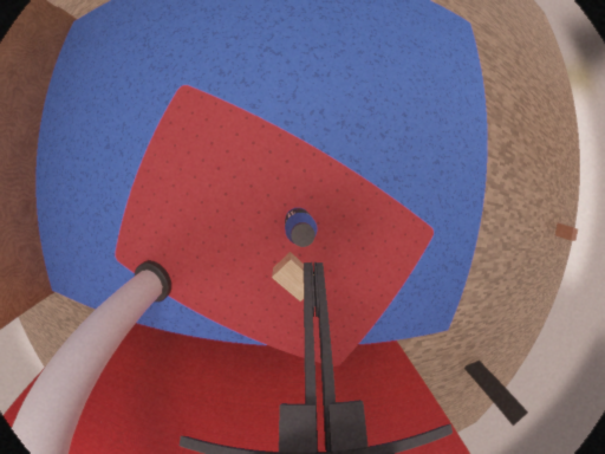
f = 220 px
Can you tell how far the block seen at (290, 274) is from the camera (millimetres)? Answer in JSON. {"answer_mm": 359}
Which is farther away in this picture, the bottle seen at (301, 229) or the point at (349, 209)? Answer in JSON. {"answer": "point at (349, 209)"}
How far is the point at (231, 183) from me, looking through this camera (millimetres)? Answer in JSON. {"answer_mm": 360}
